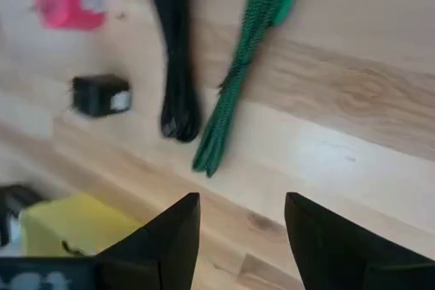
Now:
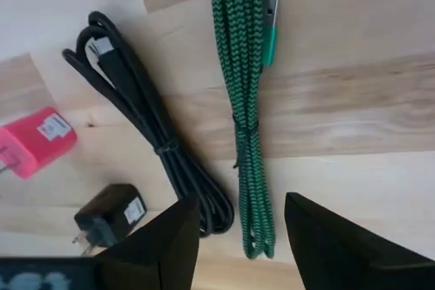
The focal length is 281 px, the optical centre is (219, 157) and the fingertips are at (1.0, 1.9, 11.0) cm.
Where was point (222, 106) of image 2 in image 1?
[230, 44]
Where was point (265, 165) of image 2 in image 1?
[238, 104]
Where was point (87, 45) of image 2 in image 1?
out of view
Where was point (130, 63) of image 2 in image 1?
out of view
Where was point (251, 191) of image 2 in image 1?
[218, 121]
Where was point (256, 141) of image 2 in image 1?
[242, 75]
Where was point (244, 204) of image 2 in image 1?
[208, 130]
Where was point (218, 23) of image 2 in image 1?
out of view
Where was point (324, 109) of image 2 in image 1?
[297, 76]
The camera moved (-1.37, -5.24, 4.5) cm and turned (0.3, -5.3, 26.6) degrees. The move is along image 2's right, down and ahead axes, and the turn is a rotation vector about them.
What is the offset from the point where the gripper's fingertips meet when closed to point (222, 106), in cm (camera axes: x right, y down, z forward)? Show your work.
Match in image 1: (230, 44)
Lens distortion: small
Corrected for the turn = (230, 44) rotated by (-0.3, 5.3, -26.6) degrees = (204, 47)
Shift in y = 47 − 106 = -59 px
Pixels from centre = 47 − 157 = -110 px
Depth = (focal length × move down − pixels from centre × move ahead) / shift = (281 × (-5.24) − (-110) × 4.5) / (-59) = (-1472.44 − (-495)) / (-59) = -977.44 / (-59) = 16.6 cm
Right of the camera = (x − centre x) × depth / focal length = (222 − 219) × 16.6 / 281 = 0.2 cm
Down from the camera = (y − centre y) × depth / focal length = (106 − 157) × 16.6 / 281 = -3.0 cm
Offset = (right, down, depth) − fingertips = (0.2, -3.0, 16.6) − (1.0, 1.9, 11.0) = (-0.8, -4.9, 5.6) cm
Between the fingers? no
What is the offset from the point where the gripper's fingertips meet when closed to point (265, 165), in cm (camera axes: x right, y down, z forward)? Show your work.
Match in image 1: (238, 104)
Lens distortion: small
Corrected for the turn = (238, 104) rotated by (-0.3, 5.3, -26.6) degrees = (238, 96)
Shift in y = 96 − 165 = -69 px
Pixels from centre = 96 − 157 = -61 px
Depth = (focal length × move down − pixels from centre × move ahead) / shift = (281 × (-5.24) − (-61) × 4.5) / (-69) = (-1472.44 − (-274.5)) / (-69) = -1197.94 / (-69) = 17.4 cm
Right of the camera = (x − centre x) × depth / focal length = (265 − 219) × 17.4 / 281 = 2.8 cm
Down from the camera = (y − centre y) × depth / focal length = (165 − 157) × 17.4 / 281 = 0.5 cm
Offset = (right, down, depth) − fingertips = (2.8, 0.5, 17.4) − (1.0, 1.9, 11.0) = (1.8, -1.4, 6.4) cm
Between the fingers? no
